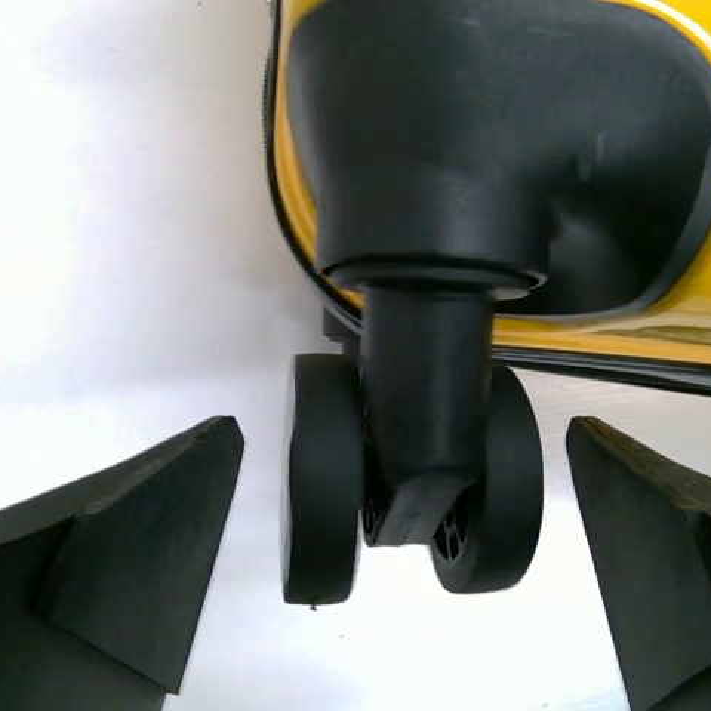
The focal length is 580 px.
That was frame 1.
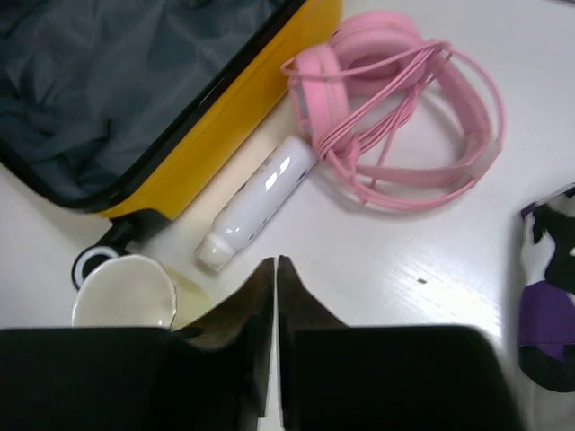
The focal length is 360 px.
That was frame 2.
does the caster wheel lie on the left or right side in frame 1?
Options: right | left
right
